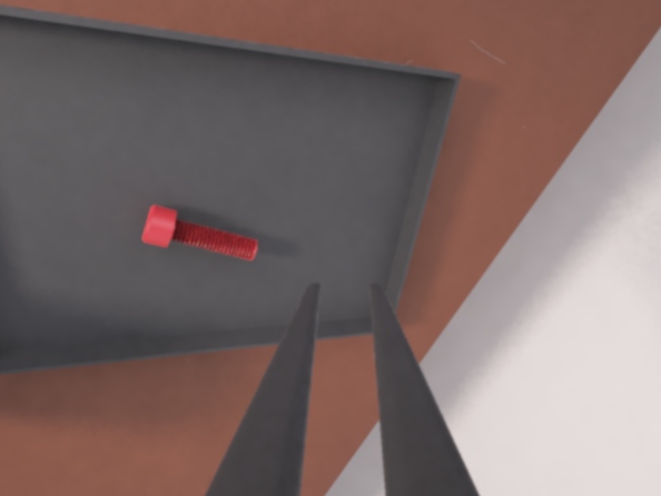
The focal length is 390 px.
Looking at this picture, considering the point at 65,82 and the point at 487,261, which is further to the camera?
the point at 487,261

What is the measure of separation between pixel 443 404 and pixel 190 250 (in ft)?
1.964

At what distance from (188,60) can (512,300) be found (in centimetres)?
58.7

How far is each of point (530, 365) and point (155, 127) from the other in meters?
0.576

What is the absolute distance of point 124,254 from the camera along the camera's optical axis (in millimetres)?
202

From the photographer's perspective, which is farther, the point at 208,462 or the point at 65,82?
the point at 208,462

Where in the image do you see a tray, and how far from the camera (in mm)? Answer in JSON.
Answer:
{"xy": [201, 159], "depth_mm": 190}

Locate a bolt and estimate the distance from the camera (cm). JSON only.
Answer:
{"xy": [191, 234], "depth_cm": 19.3}

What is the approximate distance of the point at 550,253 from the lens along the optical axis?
1.899 feet

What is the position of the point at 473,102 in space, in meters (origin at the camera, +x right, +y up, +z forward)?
(0.081, 0.082, 0.221)

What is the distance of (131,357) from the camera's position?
216 mm

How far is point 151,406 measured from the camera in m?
0.262

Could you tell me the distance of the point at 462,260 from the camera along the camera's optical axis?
0.920 ft

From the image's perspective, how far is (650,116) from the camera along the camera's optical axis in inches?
20.12

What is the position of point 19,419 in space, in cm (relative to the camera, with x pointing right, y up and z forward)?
(-18.9, -10.4, 23.7)

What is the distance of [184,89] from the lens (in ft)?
0.567

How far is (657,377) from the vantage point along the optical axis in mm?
430

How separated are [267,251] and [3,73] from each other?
13.5 centimetres
